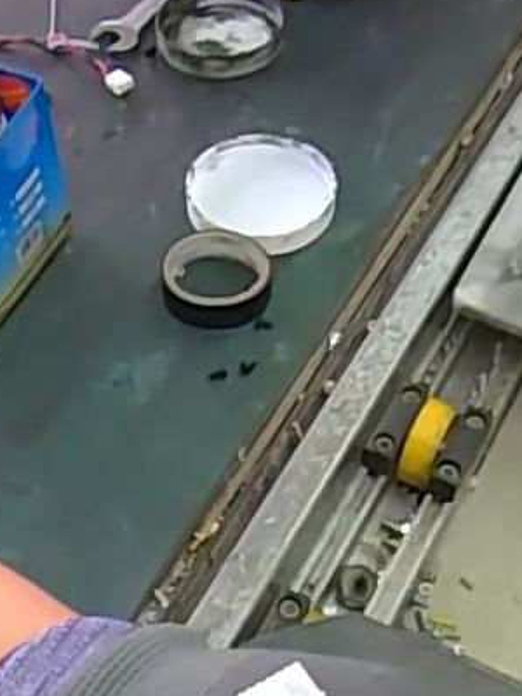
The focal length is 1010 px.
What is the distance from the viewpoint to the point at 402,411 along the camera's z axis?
0.547 metres

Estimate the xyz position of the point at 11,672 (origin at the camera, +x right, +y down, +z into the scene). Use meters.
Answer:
(-0.061, 0.080, 0.240)

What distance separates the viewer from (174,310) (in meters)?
0.551

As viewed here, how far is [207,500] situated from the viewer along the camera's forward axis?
1.591 ft

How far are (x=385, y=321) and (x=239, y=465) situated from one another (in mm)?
119

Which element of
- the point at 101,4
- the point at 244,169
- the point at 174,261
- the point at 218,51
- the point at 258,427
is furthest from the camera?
the point at 101,4

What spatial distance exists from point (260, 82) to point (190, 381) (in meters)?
0.255

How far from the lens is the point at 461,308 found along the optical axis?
1.876ft

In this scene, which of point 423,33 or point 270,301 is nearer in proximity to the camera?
point 270,301

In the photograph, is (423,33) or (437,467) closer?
(437,467)

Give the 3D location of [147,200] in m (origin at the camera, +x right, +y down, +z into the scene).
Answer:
(-0.069, -0.088, 0.619)

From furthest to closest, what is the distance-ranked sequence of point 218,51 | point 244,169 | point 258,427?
point 218,51
point 244,169
point 258,427

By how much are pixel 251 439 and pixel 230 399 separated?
2.7cm

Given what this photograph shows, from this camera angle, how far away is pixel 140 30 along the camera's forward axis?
723 millimetres

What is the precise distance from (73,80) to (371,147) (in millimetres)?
203

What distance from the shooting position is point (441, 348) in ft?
1.966

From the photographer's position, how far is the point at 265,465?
0.503 meters

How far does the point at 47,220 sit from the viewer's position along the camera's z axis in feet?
1.846

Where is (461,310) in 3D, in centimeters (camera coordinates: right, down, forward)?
(11.0, -1.9, 57.1)

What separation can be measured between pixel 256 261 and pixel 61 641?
35.5 cm

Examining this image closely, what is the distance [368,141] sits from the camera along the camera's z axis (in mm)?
647

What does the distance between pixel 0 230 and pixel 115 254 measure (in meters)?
0.085

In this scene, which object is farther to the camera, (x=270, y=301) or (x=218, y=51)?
(x=218, y=51)
